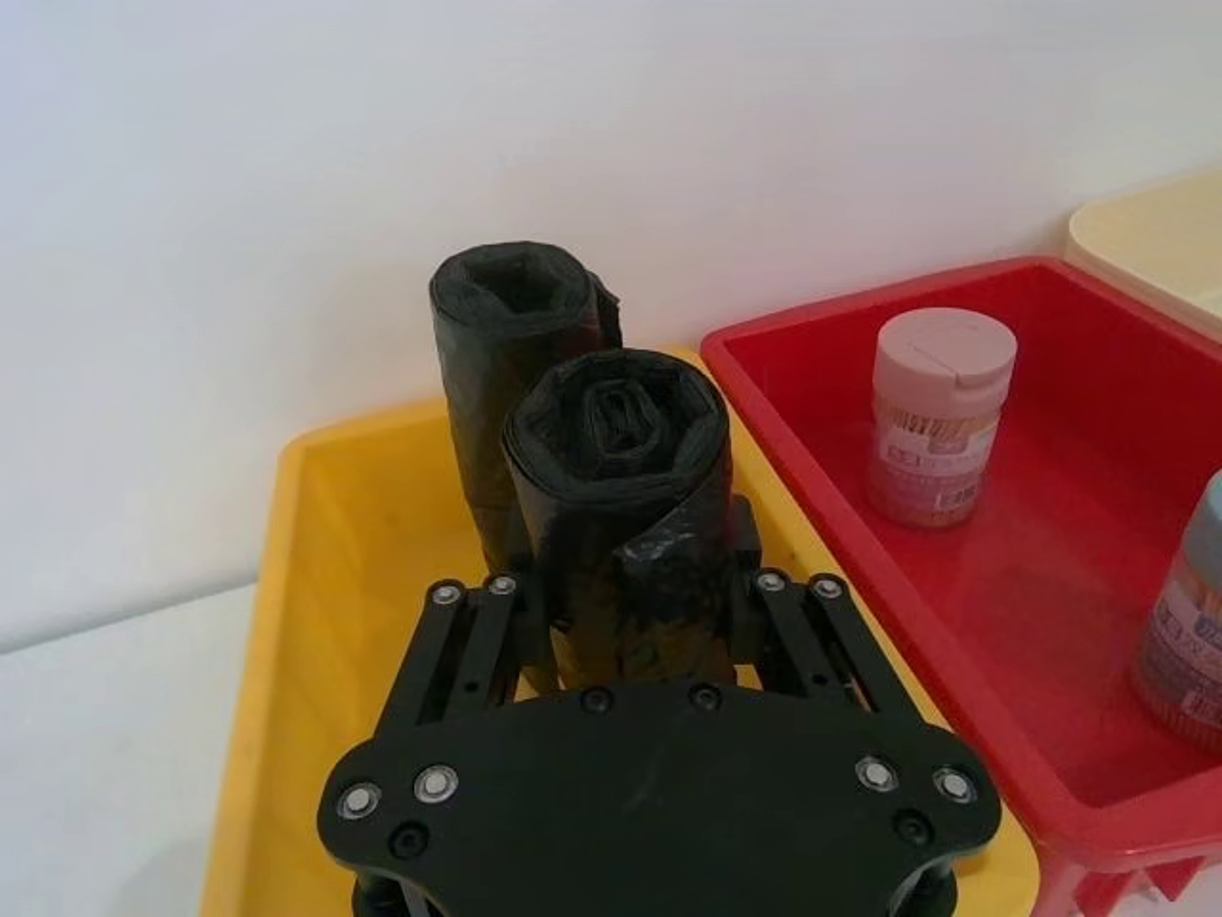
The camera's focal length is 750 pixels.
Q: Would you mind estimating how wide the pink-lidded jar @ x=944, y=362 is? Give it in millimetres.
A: 48
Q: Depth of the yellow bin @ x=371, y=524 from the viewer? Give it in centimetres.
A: 34.4
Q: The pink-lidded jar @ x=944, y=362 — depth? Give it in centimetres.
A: 28.8
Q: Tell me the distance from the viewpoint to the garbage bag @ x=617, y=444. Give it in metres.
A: 0.151
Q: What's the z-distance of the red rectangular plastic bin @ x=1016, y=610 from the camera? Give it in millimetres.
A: 299
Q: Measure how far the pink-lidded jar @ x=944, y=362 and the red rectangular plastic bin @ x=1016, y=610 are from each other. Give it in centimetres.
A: 10.4
